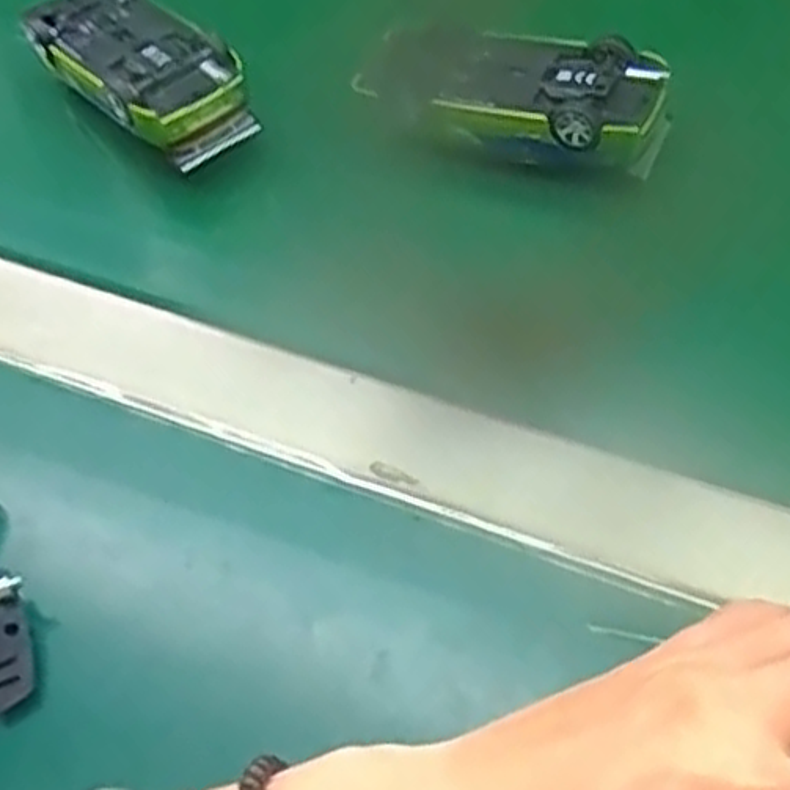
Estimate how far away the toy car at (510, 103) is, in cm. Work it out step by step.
Edges: (352, 77), (671, 121)
Actual span ~ 13.7 cm
Span in pixels = sqrt((671 - 352)**2 + (121 - 77)**2) = 322 px
Focal length ~ 1060 px
Distance = focal length * actual span / span in pixels = 1060 * 13.7 / 322 = 45.1 cm
